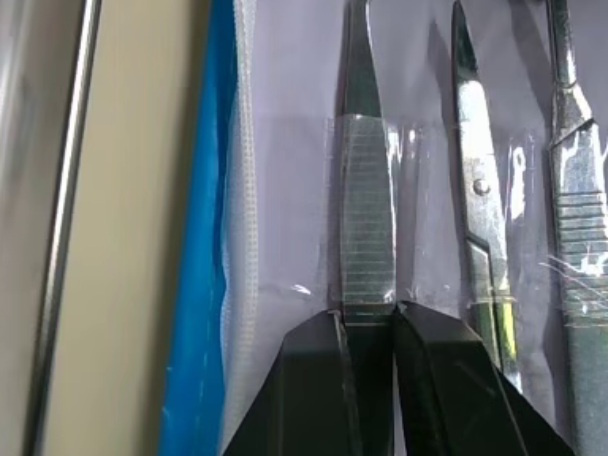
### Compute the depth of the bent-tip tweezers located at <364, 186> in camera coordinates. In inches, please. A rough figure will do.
4 inches

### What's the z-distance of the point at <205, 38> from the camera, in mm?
123 millimetres

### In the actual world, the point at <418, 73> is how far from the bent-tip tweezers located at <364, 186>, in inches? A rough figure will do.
1 inch

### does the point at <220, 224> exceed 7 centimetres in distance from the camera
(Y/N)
Y

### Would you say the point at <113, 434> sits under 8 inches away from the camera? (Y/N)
Y

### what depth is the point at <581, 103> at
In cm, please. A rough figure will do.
11 centimetres

